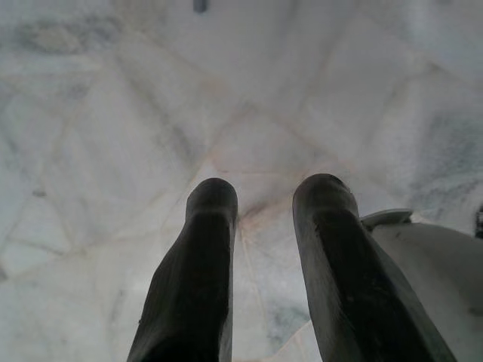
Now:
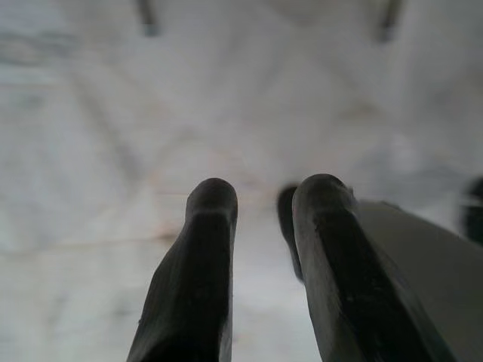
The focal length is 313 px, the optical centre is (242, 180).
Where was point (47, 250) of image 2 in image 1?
[100, 244]
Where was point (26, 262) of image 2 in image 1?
[78, 258]
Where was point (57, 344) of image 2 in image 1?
[116, 341]
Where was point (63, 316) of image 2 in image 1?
[121, 312]
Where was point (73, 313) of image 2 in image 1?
[132, 308]
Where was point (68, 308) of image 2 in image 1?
[126, 303]
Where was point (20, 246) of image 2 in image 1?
[71, 241]
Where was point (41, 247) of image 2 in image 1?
[94, 241]
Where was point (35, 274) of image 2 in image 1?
[89, 270]
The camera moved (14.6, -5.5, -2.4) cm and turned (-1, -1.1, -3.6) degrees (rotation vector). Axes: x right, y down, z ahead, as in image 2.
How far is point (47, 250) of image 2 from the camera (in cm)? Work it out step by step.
Match in image 1: (100, 244)
Lens distortion: small
With the camera's turn undone = (100, 244) rotated by (1, 1.1, 3.6) degrees = (104, 229)
Disparity in x = 104 - 47 = 57 px
Pixels from centre = 104 - 242 = -138 px
Depth = (focal length * move right - pixels from centre * move ahead) / disparity = (313 * 14.6 - (-138) * (-2.4)) / 57 = (4569.8 - 331.2) / 57 = 4238.6 / 57 = 74.4 cm
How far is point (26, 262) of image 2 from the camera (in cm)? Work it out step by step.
Match in image 1: (78, 258)
Lens distortion: small
With the camera's turn undone = (78, 258) rotated by (1, 1.1, 3.6) degrees = (82, 241)
Disparity in x = 82 - 26 = 56 px
Pixels from centre = 82 - 242 = -160 px
Depth = (focal length * move right - pixels from centre * move ahead) / disparity = (313 * 14.6 - (-160) * (-2.4)) / 56 = (4569.8 - 384) / 56 = 4185.8 / 56 = 74.7 cm
